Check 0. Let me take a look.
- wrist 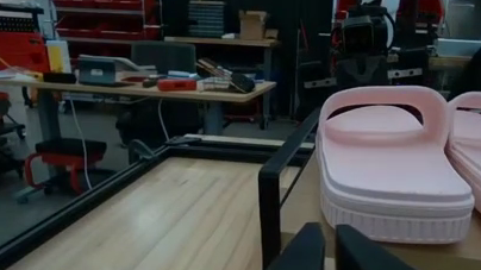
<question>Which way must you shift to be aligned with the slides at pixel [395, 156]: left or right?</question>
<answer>Right.</answer>
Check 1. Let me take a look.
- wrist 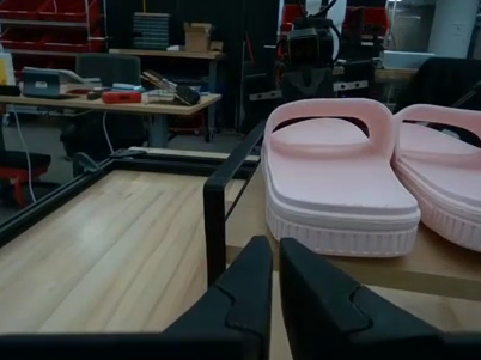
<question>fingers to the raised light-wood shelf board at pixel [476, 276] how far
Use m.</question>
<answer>0.131 m.</answer>
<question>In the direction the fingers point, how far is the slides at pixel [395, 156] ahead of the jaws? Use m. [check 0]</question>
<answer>0.138 m.</answer>
